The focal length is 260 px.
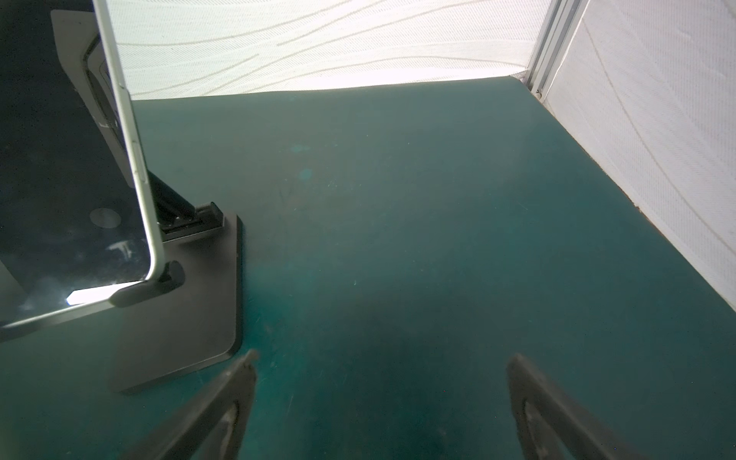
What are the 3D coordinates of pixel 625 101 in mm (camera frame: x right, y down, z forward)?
(273, -126, 289)

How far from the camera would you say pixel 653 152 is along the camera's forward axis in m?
0.265

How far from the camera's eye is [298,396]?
14.7 centimetres

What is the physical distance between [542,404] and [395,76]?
0.406 m

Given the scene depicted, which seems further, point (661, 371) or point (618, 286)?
point (618, 286)

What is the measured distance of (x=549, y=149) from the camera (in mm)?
280

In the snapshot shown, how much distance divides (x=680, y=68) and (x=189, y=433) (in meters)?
0.410

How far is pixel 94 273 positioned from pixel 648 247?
34.0 centimetres

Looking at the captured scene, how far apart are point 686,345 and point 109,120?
327 millimetres

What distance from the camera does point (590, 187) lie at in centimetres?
24.4

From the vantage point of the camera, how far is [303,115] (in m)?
0.328

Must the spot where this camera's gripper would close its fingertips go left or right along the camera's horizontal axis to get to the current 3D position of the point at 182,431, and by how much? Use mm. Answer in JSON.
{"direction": "left", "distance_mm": 47}

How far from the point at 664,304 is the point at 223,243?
0.319m

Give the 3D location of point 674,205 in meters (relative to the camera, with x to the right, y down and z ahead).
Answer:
(0.283, -0.014, 0.249)

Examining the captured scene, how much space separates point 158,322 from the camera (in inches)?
6.54

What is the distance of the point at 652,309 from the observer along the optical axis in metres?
0.172

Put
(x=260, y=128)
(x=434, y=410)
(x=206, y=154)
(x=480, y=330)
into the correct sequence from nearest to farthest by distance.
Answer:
(x=434, y=410)
(x=480, y=330)
(x=206, y=154)
(x=260, y=128)

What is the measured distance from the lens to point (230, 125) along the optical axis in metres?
0.318

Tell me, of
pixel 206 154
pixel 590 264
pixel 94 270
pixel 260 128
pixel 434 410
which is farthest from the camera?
pixel 260 128

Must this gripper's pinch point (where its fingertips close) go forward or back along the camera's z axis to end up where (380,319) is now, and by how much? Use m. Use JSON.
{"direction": "forward", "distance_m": 0.078}

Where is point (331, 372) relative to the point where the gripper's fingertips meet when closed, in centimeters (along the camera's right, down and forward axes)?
(-2.9, 3.4, 6.0)

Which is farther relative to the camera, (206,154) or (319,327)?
(206,154)

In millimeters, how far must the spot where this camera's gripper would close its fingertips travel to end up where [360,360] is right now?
71

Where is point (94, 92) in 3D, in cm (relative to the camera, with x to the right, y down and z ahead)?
(-12.1, -5.1, 10.8)

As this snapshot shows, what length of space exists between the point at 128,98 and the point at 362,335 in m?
0.164

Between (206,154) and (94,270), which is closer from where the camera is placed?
(94,270)

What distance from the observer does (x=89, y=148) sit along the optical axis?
107 millimetres
